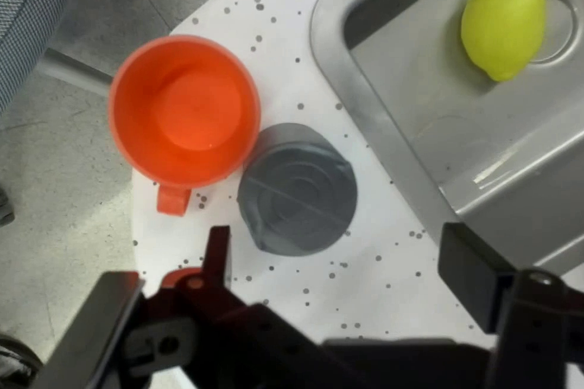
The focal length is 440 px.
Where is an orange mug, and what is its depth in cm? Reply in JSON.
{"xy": [192, 109], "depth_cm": 20.5}
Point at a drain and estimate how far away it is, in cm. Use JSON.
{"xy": [557, 31], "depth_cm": 25.9}
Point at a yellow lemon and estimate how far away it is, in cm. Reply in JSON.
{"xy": [504, 31], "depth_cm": 22.7}
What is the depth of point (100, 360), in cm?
8.7
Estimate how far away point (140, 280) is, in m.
0.116
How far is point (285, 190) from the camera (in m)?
0.184
